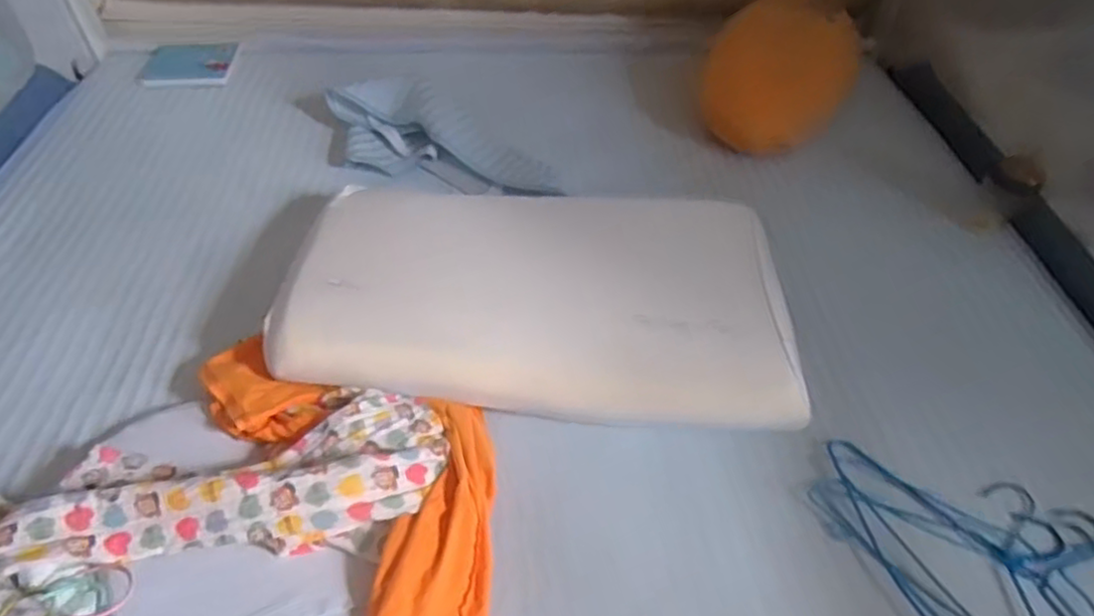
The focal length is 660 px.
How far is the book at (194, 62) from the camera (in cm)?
139.3
